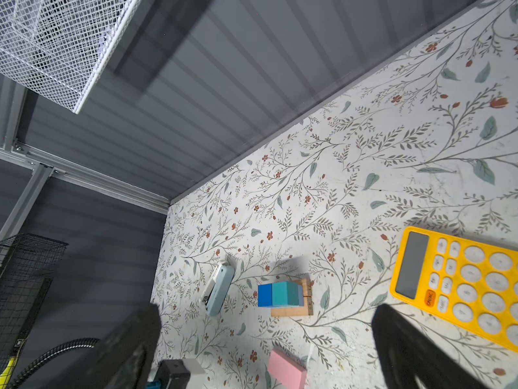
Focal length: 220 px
If the picture were reflected across its vertical centre line, is the yellow calculator then to the left or right of the pink block at (289, 373)? -> left
Suppose a robot must pull the yellow calculator, not push it, so it ends up further off-centre in the image. Which side of the yellow calculator should the gripper hold, left or right? -> right
To bring the camera into contact with one of the stapler or the yellow calculator, which needs less travel? -> the yellow calculator
Which of the pink block at (289, 373) or the yellow calculator could the wrist camera touch with a shorter straight move? -> the yellow calculator
